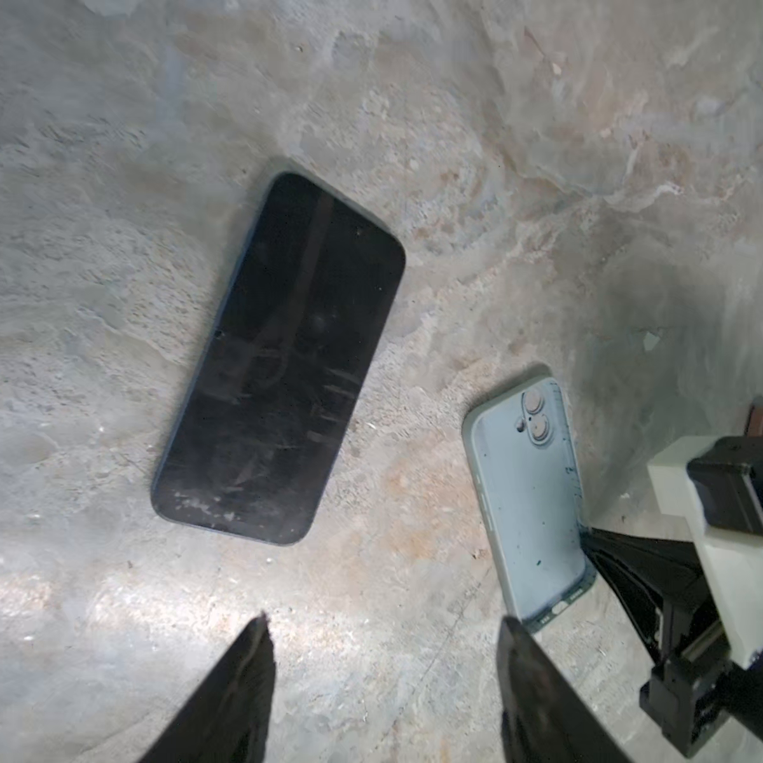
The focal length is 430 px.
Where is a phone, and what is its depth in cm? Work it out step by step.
Pixel: (256, 440)
Opposite edges: (221, 531), (347, 205)
Apparent size = √((347 - 221)² + (531 - 205)²) = 350 px
Real size ≈ 14.7 cm
Distance from the camera = focal length × real size / apparent size = 430 × 14.7 / 350 = 18.1 cm
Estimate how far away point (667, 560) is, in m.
0.24
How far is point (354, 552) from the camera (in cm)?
22.4
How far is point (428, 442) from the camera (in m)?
0.24
